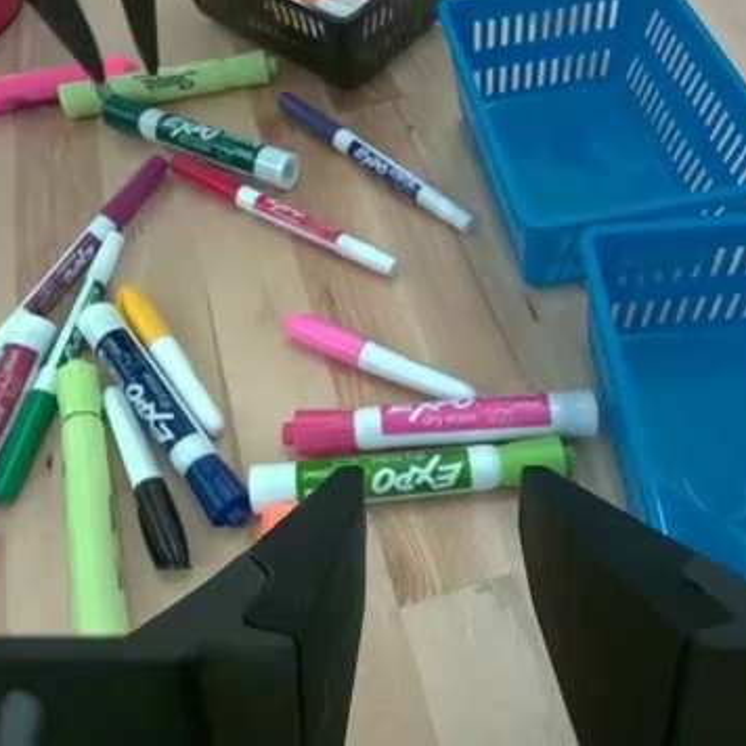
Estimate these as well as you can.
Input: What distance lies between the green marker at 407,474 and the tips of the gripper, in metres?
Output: ~0.142 m
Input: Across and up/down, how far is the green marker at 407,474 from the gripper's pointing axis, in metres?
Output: 0.001 m to the left, then 0.066 m down
